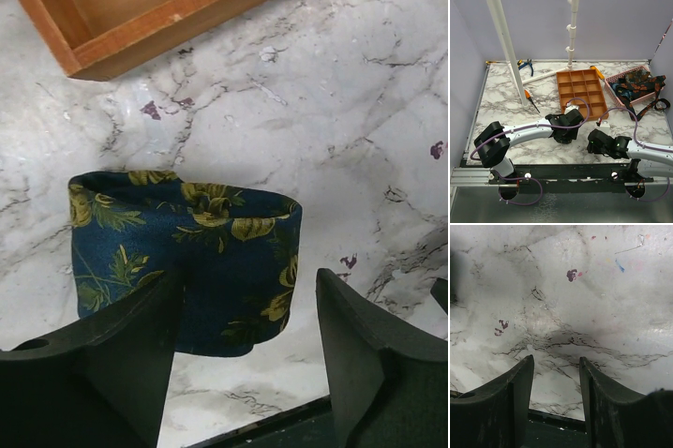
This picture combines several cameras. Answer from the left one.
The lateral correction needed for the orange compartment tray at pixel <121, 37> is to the left.
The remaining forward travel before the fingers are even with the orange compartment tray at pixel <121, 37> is 5 centimeters.
